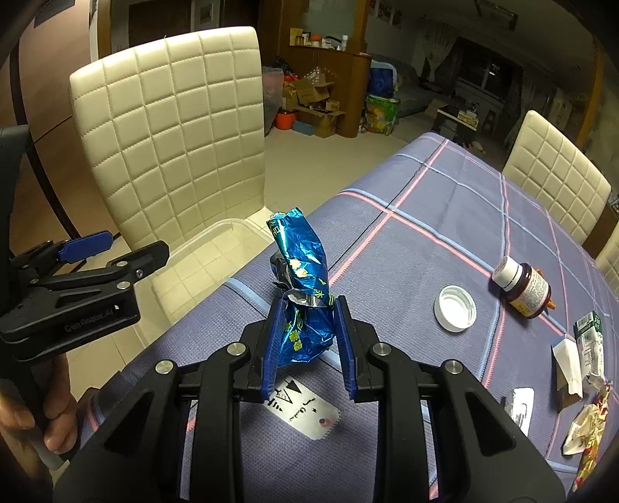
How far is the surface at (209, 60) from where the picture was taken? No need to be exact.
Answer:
around 32 centimetres
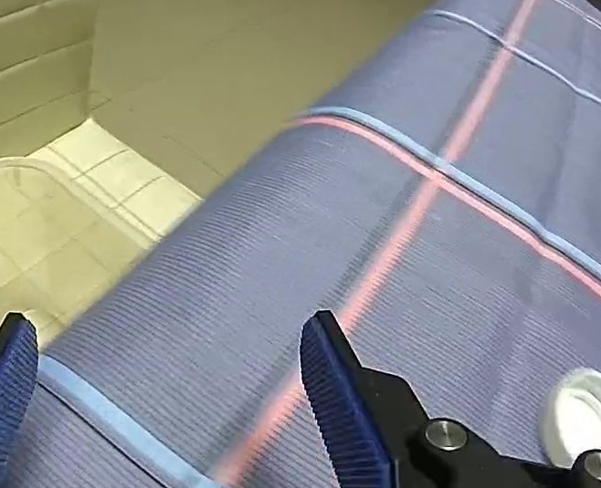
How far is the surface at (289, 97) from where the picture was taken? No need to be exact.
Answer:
around 151 centimetres
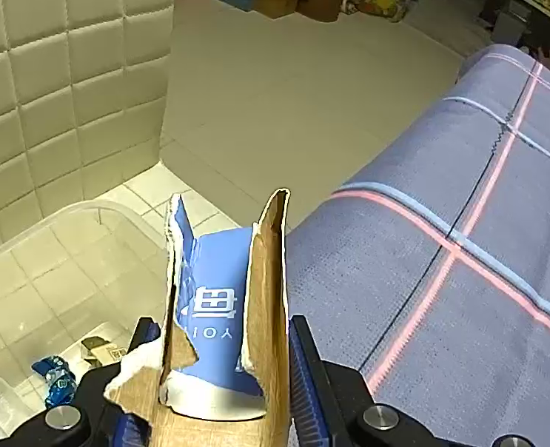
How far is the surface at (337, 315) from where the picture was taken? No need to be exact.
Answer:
around 19 centimetres
